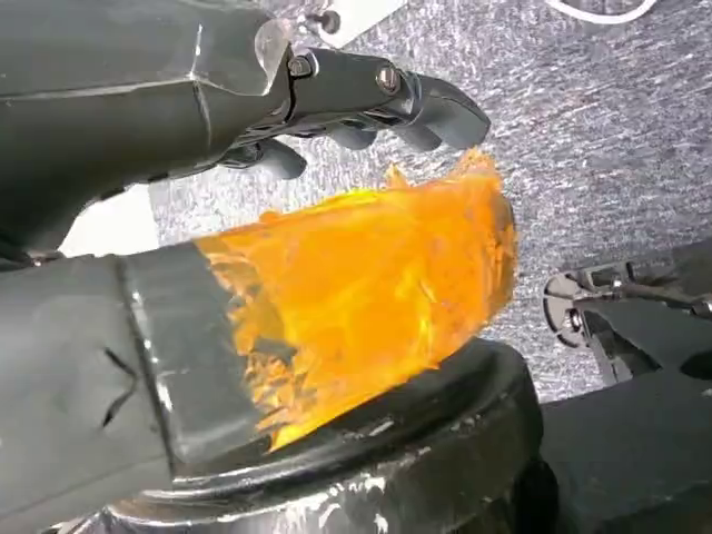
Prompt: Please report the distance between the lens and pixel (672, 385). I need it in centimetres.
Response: 17.1 centimetres.

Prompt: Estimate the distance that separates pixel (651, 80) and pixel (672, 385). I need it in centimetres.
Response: 40.2 centimetres.

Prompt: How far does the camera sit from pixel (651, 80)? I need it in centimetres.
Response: 45.5 centimetres.

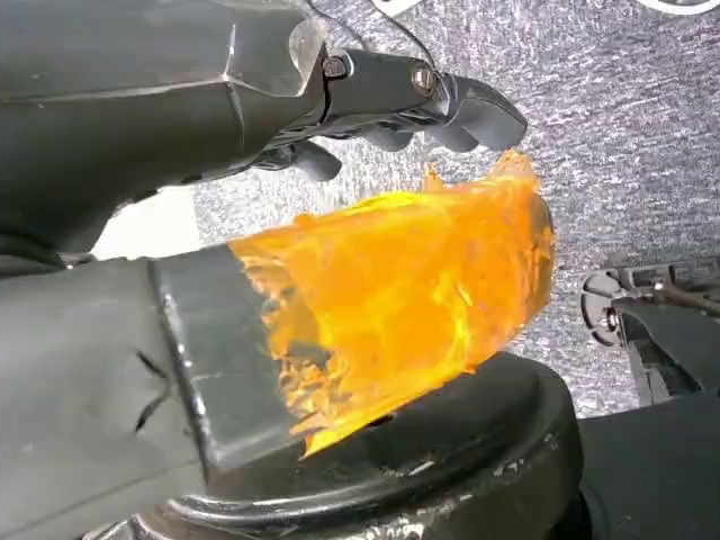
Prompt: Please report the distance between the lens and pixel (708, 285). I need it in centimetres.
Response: 43.9 centimetres.

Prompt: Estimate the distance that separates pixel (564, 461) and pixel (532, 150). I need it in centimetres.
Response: 52.4 centimetres.

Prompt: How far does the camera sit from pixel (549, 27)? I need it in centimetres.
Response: 52.1 centimetres.

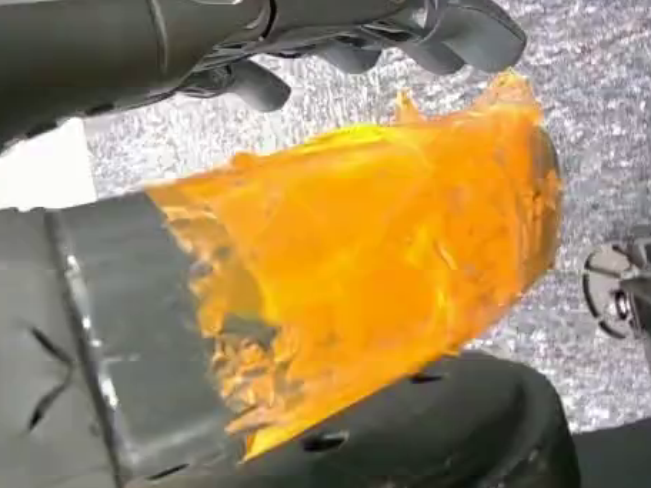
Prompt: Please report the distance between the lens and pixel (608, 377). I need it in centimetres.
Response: 56.0 centimetres.

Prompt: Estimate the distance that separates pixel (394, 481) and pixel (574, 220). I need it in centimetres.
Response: 51.4 centimetres.

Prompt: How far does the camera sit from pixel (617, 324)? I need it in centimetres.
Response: 53.8 centimetres.

